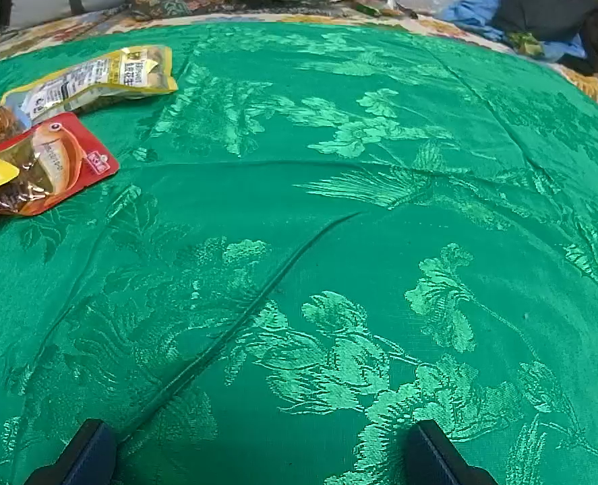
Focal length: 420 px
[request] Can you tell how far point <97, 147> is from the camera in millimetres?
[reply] Estimated at 219 millimeters.
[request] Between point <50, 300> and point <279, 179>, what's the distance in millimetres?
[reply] roughly 121 millimeters
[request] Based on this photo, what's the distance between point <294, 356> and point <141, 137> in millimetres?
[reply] roughly 177 millimeters
